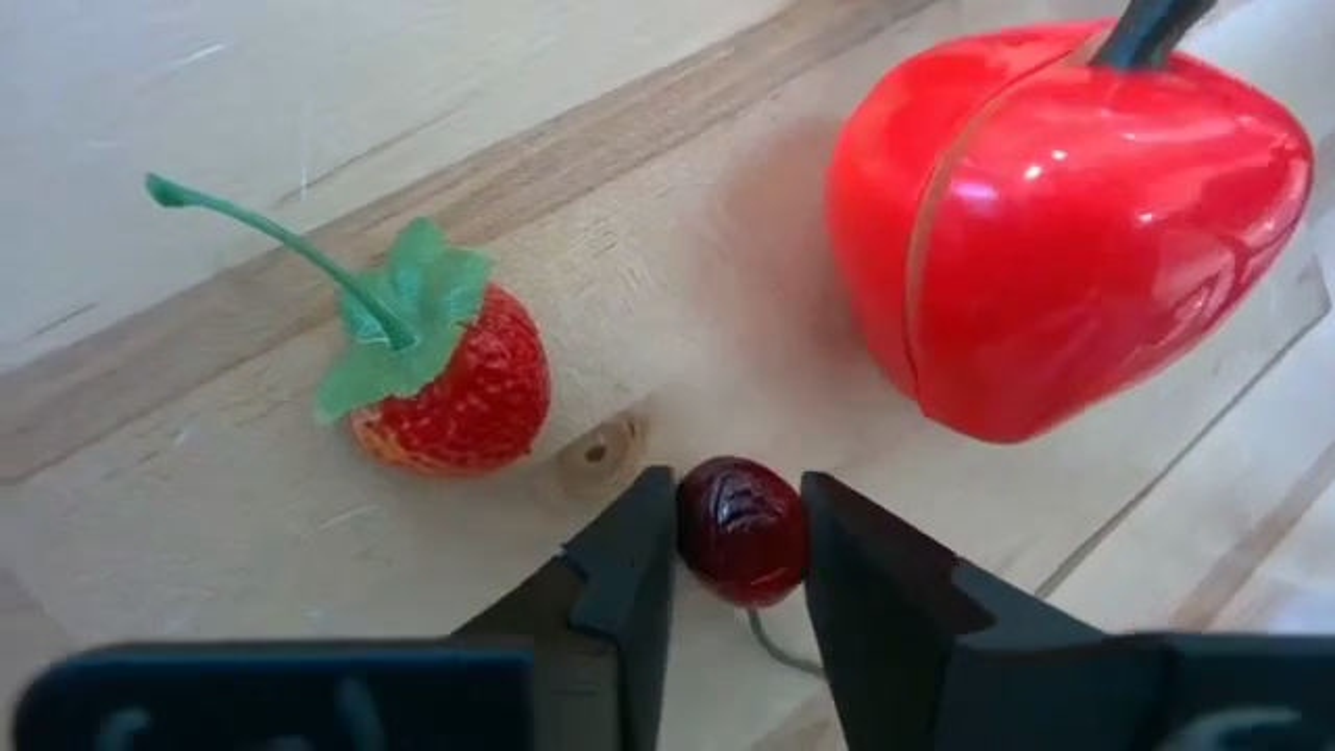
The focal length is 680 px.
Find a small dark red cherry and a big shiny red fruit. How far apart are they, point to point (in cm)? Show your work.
Small dark red cherry: at (743, 528), depth: about 9.5 cm
Big shiny red fruit: at (1069, 209), depth: about 7.4 cm
Offset across the image: about 5.2 cm
Depth offset = 9.5 - 7.4 = 2.1 cm
Distance = sqrt(offset across the image^2 + depth offset^2) = sqrt(5.2^2 + 2.1^2) = 5.6 cm
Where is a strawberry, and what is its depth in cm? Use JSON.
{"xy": [437, 380], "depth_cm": 8.5}
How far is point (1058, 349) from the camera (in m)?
0.081
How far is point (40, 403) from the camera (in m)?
0.078
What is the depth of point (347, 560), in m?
0.091
